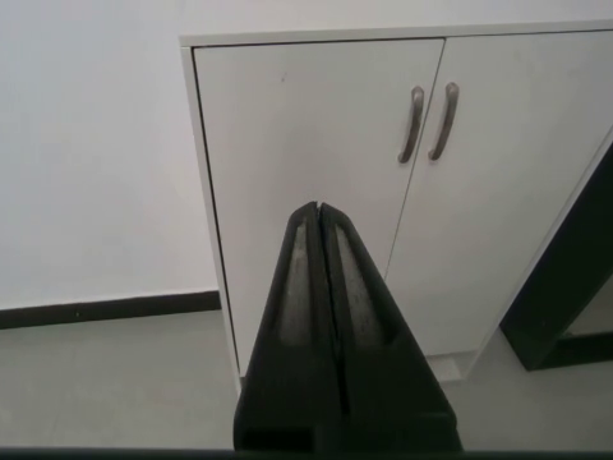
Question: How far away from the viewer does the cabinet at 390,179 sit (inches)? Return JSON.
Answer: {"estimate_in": 20}

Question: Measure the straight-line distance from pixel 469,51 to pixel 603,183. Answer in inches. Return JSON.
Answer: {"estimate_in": 18}

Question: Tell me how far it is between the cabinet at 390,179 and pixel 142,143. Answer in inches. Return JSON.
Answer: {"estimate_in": 17}

